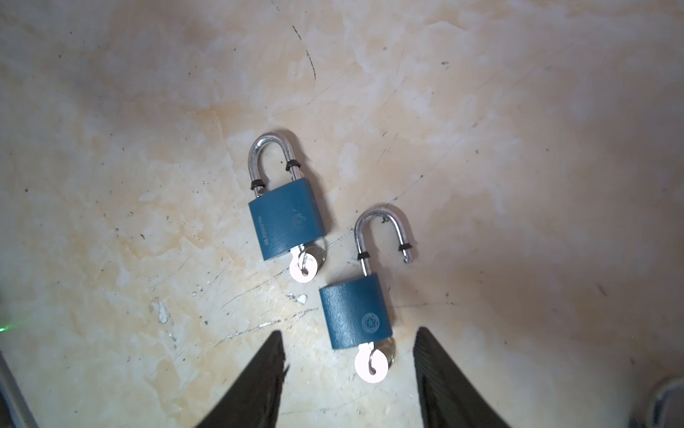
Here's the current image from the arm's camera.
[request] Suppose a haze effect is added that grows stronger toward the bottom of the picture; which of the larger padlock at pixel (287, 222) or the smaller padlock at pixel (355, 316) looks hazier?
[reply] the smaller padlock
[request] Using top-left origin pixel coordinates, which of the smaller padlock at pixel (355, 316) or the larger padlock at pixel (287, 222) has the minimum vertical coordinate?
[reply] the larger padlock
